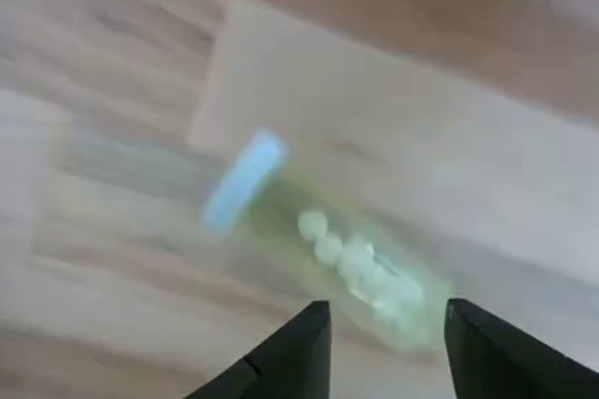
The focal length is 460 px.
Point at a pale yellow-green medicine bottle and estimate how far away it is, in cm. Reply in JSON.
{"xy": [303, 227], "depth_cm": 13.0}
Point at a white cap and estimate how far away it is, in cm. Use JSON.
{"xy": [260, 161], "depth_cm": 12.7}
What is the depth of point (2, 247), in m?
0.120
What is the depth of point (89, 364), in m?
0.124
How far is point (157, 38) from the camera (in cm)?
12.3
